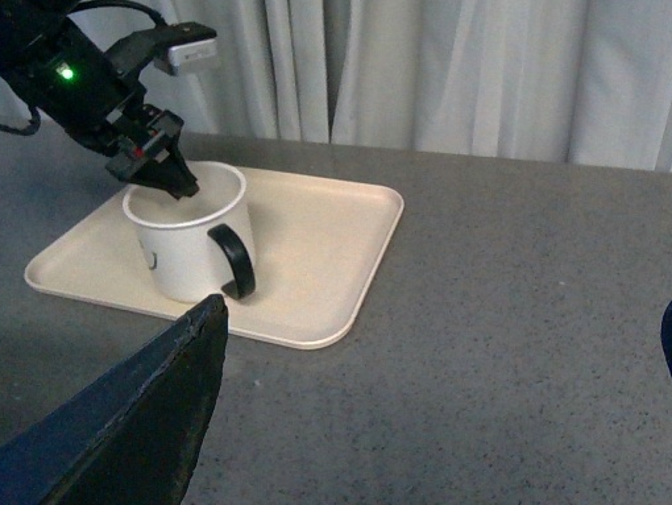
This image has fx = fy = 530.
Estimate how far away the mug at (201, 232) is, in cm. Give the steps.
True size ≈ 8.4 cm
Endpoints: (139, 241), (249, 226)
Size in the image = √((249 − 139)² + (241 − 226)²) = 111 px
Distance = focal length × true size / size in the image = 530 × 8.4 / 111 = 40.1 cm
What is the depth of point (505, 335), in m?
0.410
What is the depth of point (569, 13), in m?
0.564
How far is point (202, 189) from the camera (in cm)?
46.2
